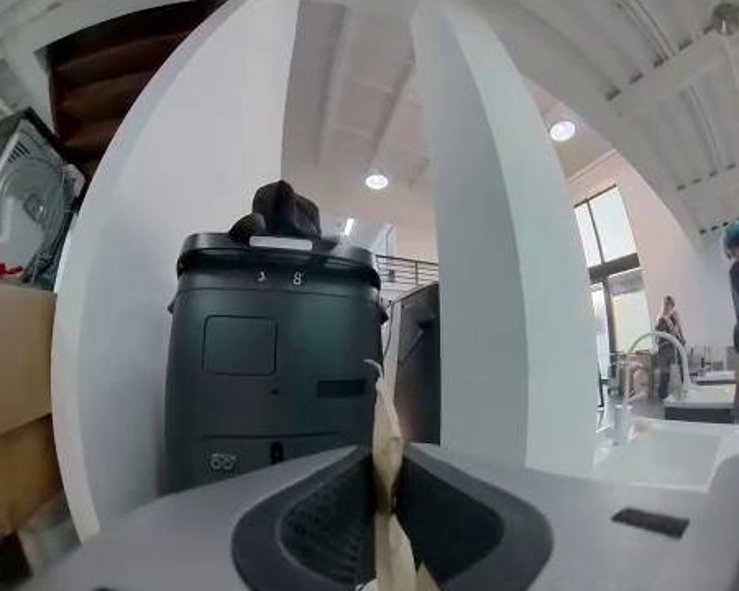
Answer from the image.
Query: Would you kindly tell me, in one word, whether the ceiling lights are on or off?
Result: On
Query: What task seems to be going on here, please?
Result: The gripper seems to be holding a thin, pale tan item in front of a large dark bin, perhaps to throw it away.
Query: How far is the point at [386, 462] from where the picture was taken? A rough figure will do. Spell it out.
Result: Nine centimetres.
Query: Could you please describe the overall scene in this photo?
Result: The photo shows a bright indoor space with white walls and pillars, a high ceiling with lights, and tall windows on the right. A large dark container with a black item on top stands near the middle, with cardboard boxes on the left and a white sink with a curved faucet on the right. A couple of people are partly visible at the far right.
